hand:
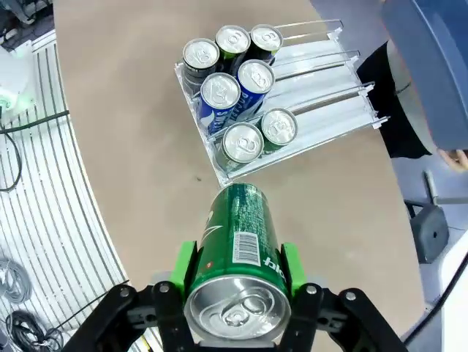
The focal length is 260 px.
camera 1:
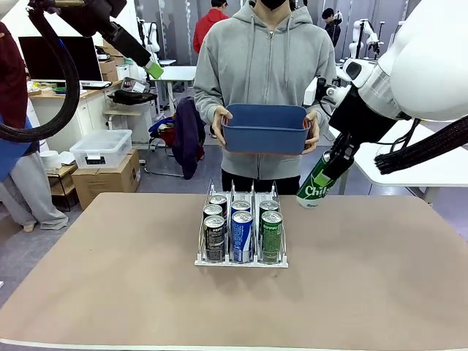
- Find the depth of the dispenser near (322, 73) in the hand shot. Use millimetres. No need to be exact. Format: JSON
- {"result_mm": 502}
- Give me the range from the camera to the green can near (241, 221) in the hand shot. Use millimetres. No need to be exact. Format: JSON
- {"result_mm": 142}
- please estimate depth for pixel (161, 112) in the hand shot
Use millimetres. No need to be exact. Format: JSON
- {"result_mm": 451}
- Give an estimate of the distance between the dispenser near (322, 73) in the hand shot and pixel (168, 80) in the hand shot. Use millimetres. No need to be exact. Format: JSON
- {"result_mm": 315}
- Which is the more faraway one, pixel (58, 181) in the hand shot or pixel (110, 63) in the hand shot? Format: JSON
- {"result": "pixel (58, 181) in the hand shot"}
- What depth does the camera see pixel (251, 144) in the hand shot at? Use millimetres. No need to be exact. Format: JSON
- {"result_mm": 327}
